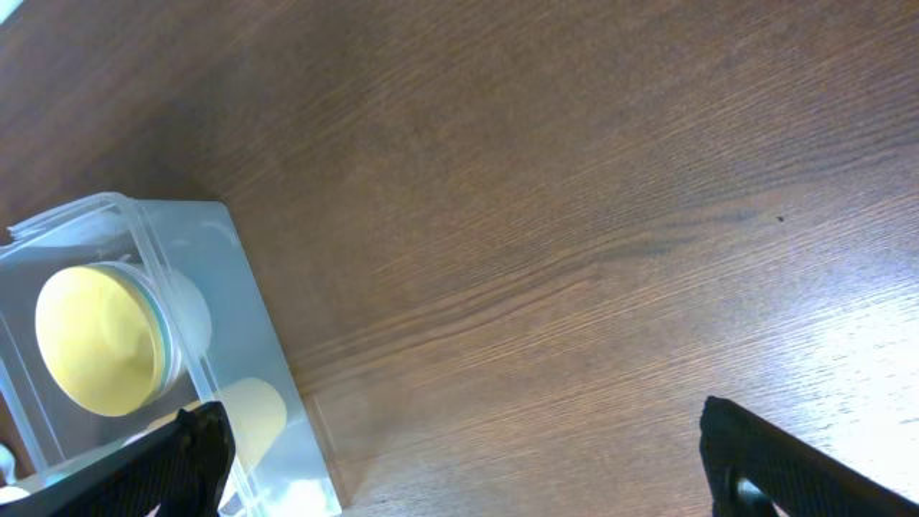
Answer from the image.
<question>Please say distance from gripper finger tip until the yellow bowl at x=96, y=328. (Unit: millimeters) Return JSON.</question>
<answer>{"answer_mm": 382}</answer>
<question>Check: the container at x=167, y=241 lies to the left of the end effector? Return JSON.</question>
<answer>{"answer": true}</answer>
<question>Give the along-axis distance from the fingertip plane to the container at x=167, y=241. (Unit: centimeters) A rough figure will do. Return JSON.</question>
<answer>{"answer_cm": 21}</answer>
